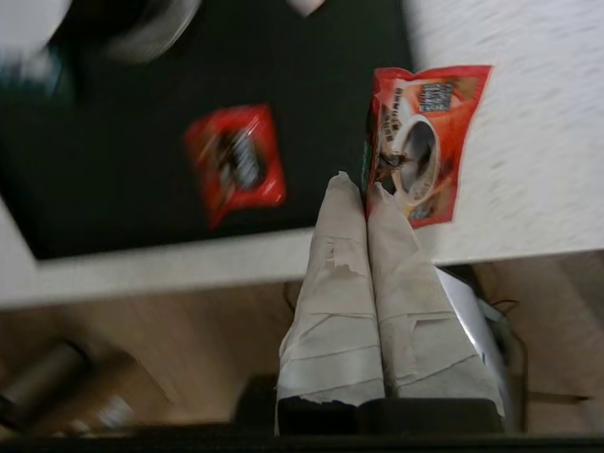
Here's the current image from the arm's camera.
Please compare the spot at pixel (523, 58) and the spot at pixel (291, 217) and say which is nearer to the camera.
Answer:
spot at pixel (523, 58)
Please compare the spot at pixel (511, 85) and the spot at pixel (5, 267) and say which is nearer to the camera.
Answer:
spot at pixel (511, 85)
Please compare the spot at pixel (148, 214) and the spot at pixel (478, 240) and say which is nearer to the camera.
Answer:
spot at pixel (478, 240)
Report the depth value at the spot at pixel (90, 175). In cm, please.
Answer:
31.6
